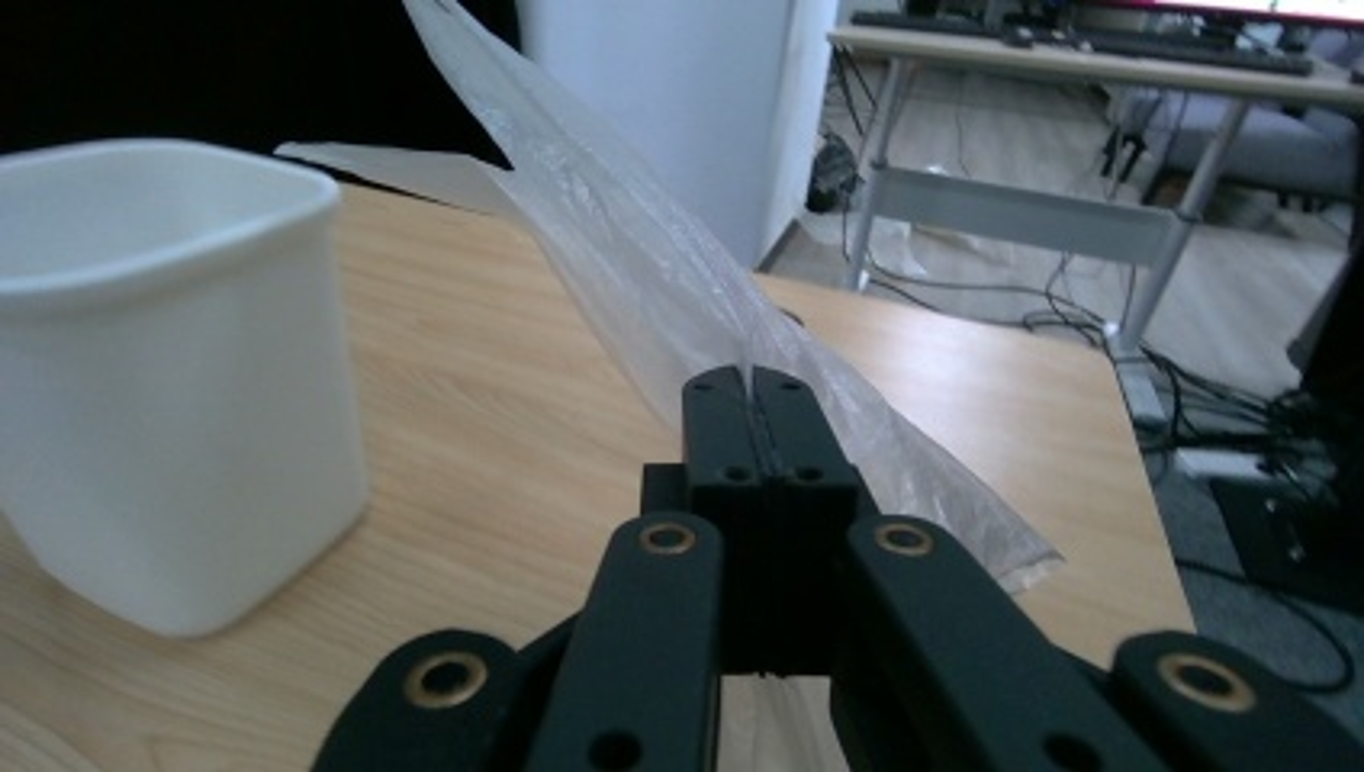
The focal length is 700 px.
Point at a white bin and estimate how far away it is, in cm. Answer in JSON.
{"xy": [181, 458], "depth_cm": 22.7}
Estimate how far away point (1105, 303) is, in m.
2.055
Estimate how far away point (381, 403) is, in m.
0.410
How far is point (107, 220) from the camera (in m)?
0.281
